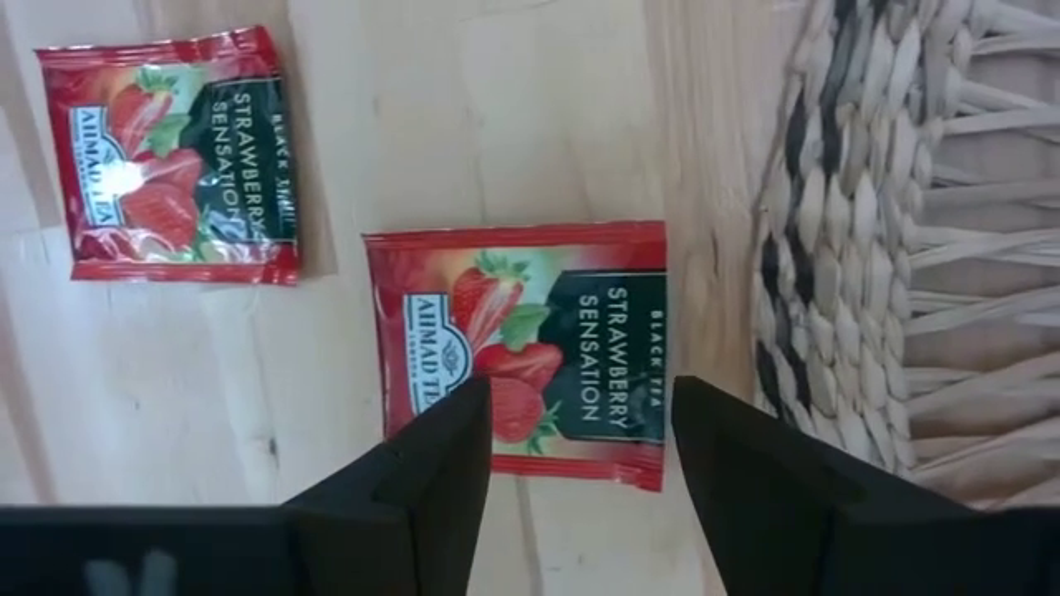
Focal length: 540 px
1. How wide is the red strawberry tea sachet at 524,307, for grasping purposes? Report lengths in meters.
About 0.073m across.
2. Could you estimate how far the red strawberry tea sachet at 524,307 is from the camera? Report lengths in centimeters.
Looks like 13.2cm.
